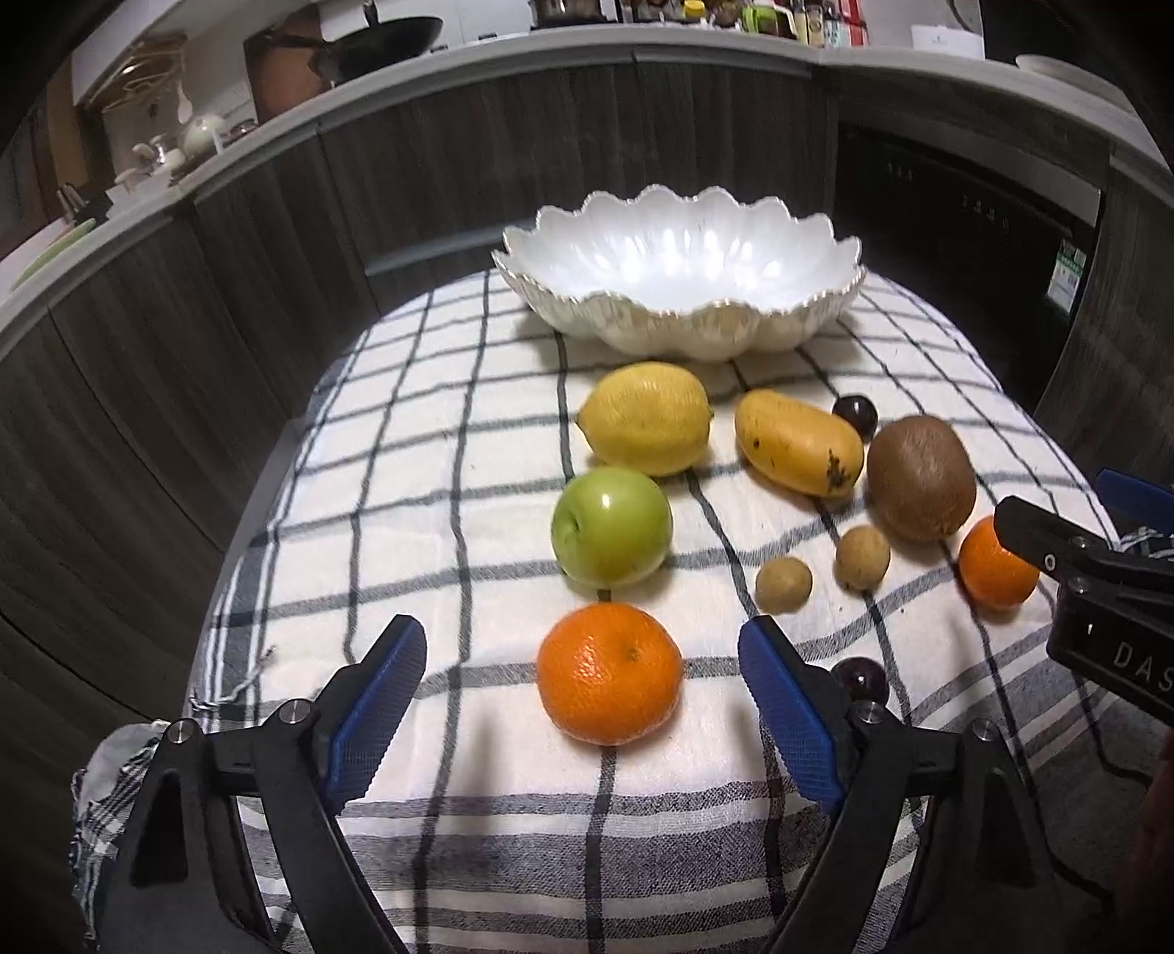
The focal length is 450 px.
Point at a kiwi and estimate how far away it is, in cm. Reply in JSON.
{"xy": [923, 488], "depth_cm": 15.4}
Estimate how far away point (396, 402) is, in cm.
29.8
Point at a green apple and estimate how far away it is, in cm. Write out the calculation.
Pixel: (613, 518)
Opposite edges: (550, 527), (672, 527)
Apparent span = 672 - 550 = 122 px
Actual span: about 4.6 cm
Distance from the camera = focal length * actual span / apparent span = 450 * 4.6 / 122 = 17.0 cm
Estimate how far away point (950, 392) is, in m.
0.244
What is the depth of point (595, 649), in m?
0.127
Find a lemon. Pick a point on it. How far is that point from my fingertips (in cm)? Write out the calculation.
Where the fingertips would meet: pixel (580, 616), depth: about 13.1 cm
Lemon: pixel (646, 419), depth: about 19.2 cm
Forward = object depth - fingertip depth = 19.2 - 13.1 = 6.1 cm
Right of the fingertips: about 2.8 cm
Down from the fingertips: about -6.9 cm
Total distance = sqrt(forward^2 + right^2 + down^2) = sqrt(6.1^2 + 2.8^2 + (-6.9)^2) = 9.6 cm
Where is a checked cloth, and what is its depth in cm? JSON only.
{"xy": [495, 833], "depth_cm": 12.2}
